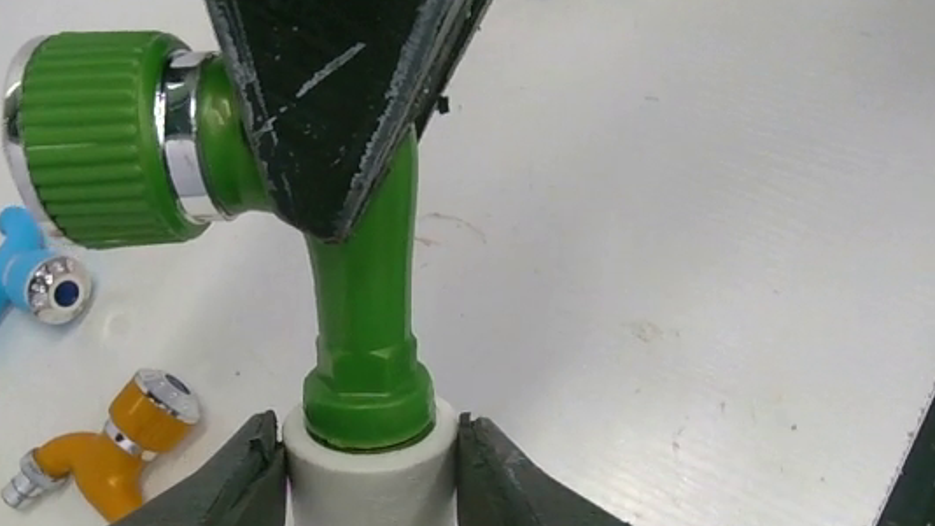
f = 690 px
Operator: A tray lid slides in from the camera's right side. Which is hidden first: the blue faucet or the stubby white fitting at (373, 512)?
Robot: The stubby white fitting
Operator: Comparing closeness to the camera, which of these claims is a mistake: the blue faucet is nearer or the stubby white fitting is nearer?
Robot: The blue faucet is nearer
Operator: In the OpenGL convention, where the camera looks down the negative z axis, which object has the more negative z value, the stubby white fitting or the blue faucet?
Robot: The blue faucet
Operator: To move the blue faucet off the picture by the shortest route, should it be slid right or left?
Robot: Left
